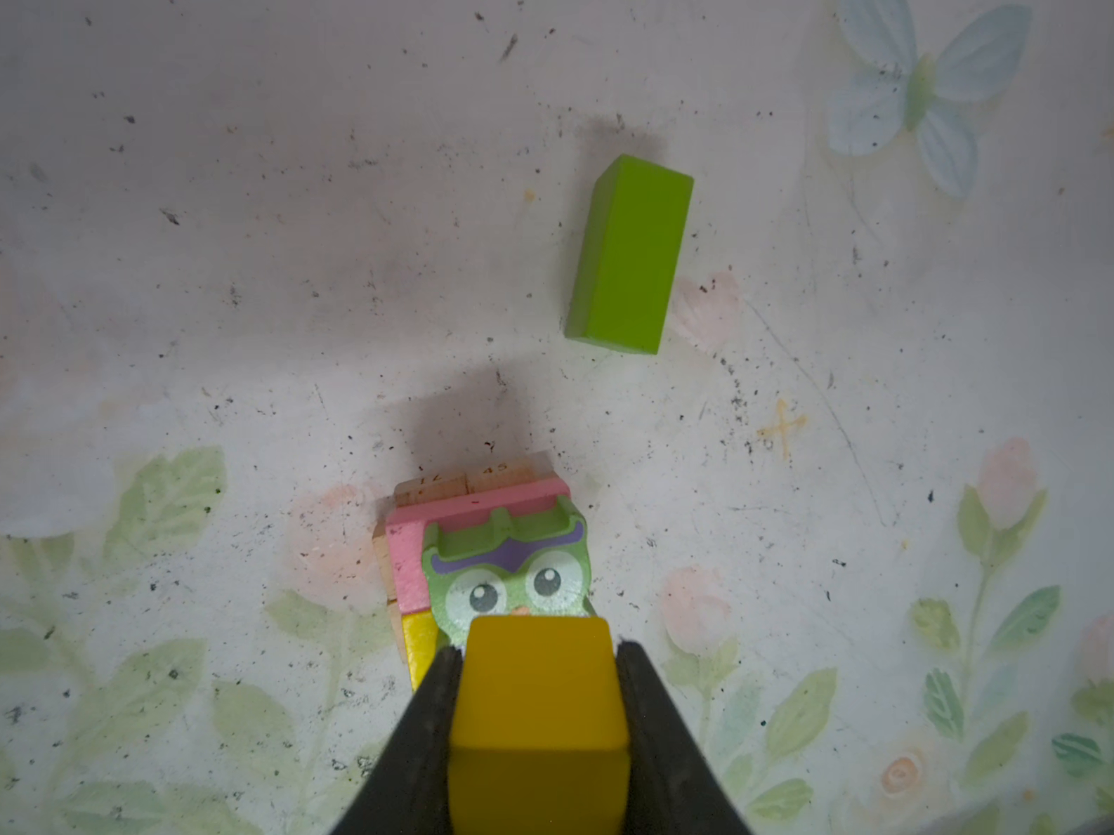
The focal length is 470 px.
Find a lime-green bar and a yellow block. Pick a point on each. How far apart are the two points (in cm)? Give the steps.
Lime-green bar: pixel (638, 206), depth: about 16.6 cm
Yellow block: pixel (540, 759), depth: about 7.3 cm
Gap in the image plane: about 12.1 cm
Depth gap = 16.6 - 7.3 = 9.3 cm
Distance = sqrt(gap in the image plane^2 + depth gap^2) = sqrt(12.1^2 + 9.3^2) = 15.3 cm
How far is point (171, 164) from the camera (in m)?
0.163
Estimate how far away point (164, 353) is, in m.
0.168
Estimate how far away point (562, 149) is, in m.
0.187
